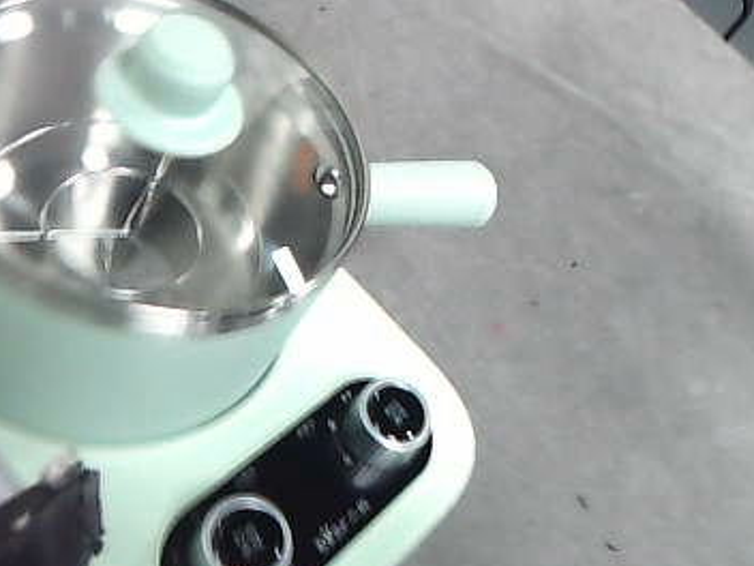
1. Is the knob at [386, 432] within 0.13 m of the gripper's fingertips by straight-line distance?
No.
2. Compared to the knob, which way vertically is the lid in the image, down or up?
up
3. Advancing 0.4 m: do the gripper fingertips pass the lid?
Yes.
